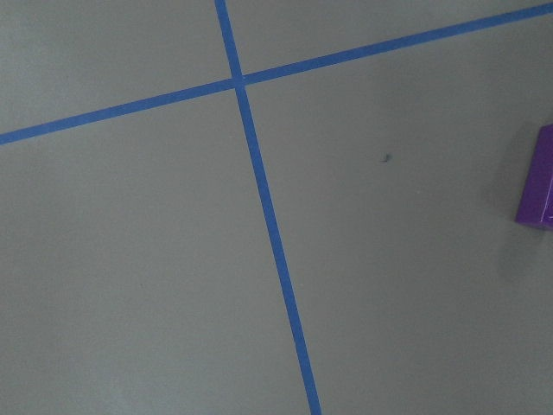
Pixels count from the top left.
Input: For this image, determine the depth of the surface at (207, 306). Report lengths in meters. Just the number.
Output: 0.383
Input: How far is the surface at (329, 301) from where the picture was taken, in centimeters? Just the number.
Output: 38.2
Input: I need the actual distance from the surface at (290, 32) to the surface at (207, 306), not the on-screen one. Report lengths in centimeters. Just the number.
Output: 27.3
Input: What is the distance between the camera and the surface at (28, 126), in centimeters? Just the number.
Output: 38.6
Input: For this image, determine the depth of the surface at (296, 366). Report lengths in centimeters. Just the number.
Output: 38.2
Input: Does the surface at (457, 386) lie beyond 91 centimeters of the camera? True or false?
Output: False.
